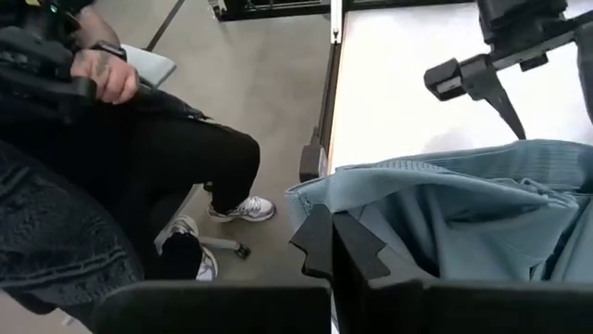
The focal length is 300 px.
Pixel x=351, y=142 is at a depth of 442 mm.
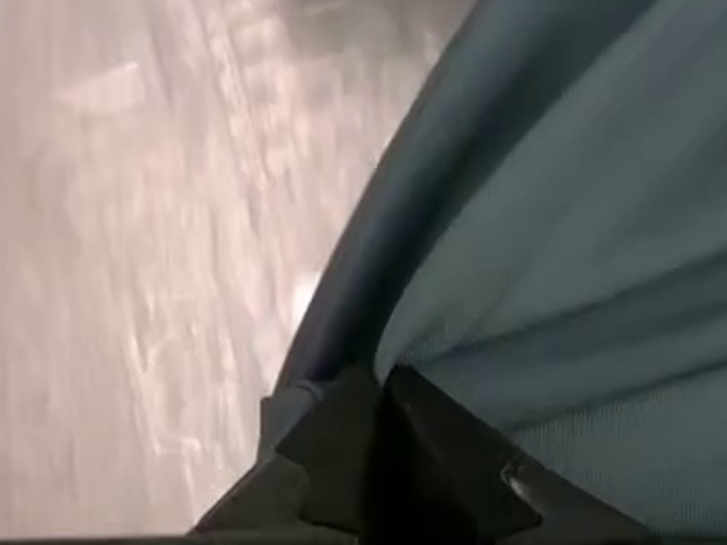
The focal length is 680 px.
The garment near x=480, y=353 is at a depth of 115 mm.
